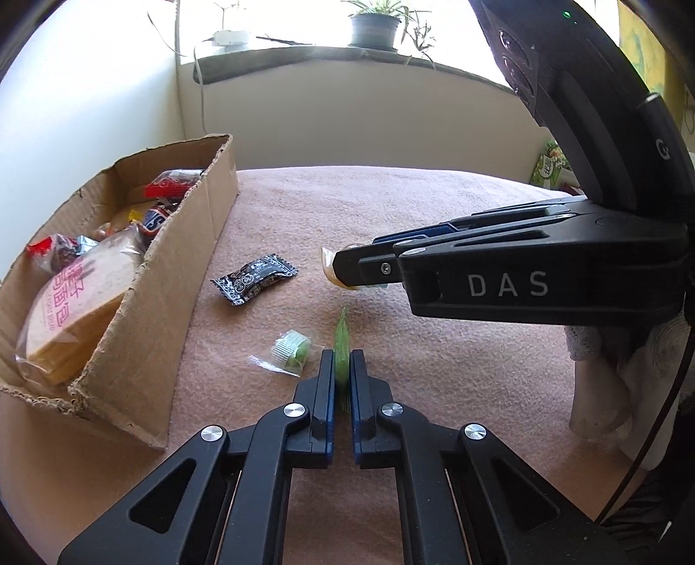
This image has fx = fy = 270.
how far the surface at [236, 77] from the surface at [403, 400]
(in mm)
Roughly 724 mm
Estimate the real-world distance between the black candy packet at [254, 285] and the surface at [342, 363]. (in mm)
Roughly 75 mm
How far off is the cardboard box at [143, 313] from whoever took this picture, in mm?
Roughly 83 mm
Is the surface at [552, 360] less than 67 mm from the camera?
No
